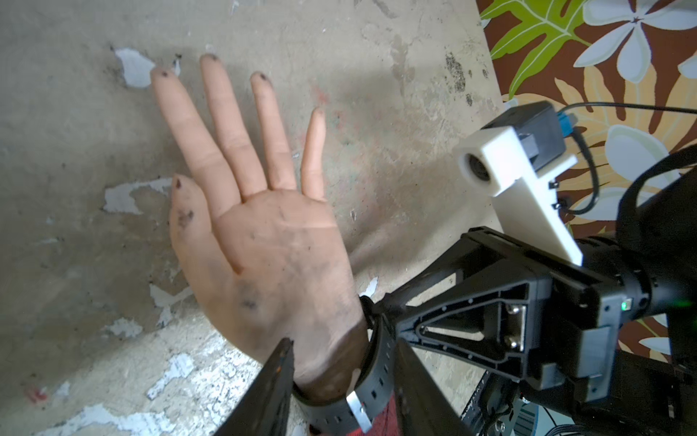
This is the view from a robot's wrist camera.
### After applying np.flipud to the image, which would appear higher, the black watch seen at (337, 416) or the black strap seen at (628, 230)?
the black watch

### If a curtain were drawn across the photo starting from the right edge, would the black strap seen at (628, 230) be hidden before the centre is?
yes

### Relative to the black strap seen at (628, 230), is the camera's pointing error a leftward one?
yes

